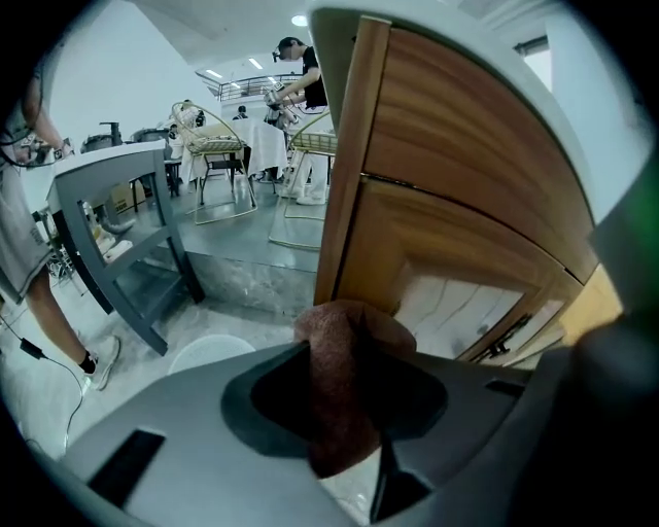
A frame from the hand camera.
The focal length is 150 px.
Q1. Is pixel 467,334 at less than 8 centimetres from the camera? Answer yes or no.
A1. No

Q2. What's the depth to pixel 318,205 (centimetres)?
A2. Pixel 318,205 lies at roughly 127.8 centimetres from the camera.

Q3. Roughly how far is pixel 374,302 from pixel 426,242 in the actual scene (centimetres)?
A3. The segment joining pixel 374,302 and pixel 426,242 has a length of 6.1 centimetres.

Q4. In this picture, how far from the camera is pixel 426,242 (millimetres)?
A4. Pixel 426,242 sits 76 millimetres from the camera.

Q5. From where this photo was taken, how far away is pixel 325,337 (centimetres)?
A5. From where the picture was taken, pixel 325,337 is about 8.6 centimetres away.

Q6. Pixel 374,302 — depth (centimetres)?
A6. The distance between the lens and pixel 374,302 is 11.7 centimetres.

